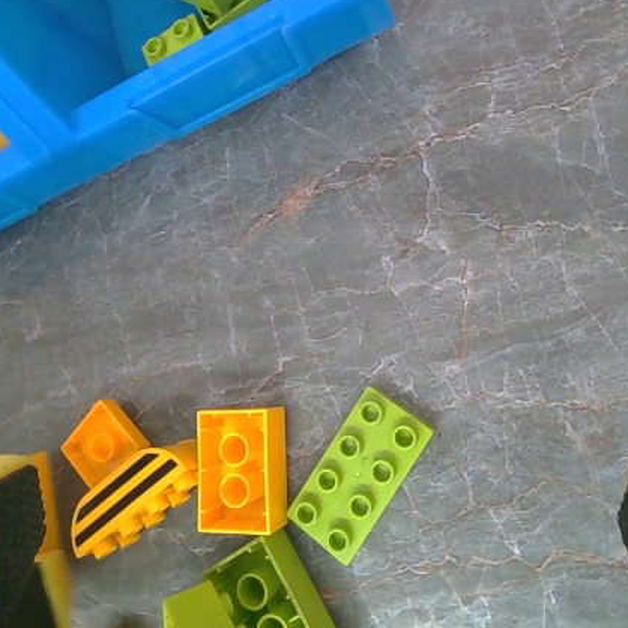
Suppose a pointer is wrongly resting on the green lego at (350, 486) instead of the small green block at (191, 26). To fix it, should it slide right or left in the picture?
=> left
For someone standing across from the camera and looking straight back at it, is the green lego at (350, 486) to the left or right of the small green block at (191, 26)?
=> left
